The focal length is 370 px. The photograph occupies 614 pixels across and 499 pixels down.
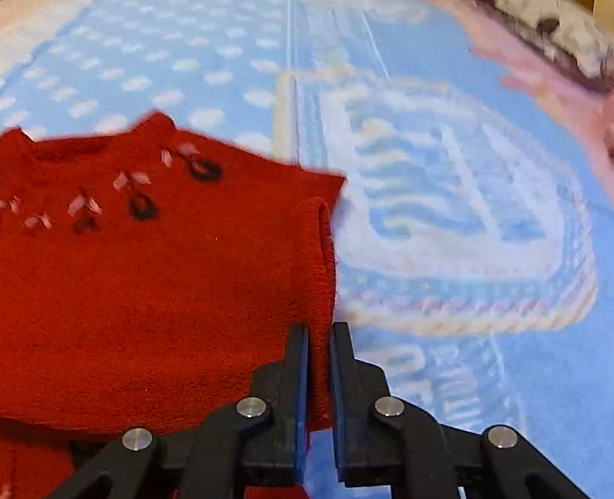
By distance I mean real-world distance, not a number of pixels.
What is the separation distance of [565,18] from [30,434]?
1073 millimetres

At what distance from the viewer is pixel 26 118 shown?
27.5cm

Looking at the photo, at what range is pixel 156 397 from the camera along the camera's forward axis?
5.30 inches

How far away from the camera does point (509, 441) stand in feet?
0.20

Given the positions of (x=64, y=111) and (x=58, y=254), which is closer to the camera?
(x=58, y=254)

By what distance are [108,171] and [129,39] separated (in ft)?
0.97

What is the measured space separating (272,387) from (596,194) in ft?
1.37

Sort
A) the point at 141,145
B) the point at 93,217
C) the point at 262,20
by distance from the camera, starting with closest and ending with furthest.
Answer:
1. the point at 93,217
2. the point at 141,145
3. the point at 262,20

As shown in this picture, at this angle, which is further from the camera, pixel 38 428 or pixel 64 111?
pixel 64 111

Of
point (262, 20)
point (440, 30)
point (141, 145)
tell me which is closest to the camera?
point (141, 145)

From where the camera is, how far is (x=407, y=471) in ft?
0.19

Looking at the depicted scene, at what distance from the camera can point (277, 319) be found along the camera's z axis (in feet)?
0.53

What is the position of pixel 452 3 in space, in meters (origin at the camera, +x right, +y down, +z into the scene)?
(0.399, -0.671, 0.786)

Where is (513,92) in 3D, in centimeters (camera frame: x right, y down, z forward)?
(30.0, -22.6, 43.8)

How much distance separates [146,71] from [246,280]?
30.0cm

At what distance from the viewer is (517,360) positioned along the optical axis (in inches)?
7.29

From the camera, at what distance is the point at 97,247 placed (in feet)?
0.63

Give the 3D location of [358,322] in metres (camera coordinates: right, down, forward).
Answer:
(0.028, 0.040, 0.197)

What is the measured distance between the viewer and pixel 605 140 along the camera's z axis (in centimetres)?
39.8

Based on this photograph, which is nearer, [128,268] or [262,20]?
[128,268]

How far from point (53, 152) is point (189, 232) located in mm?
152

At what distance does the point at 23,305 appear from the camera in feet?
0.51

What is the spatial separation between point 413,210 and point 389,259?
52mm
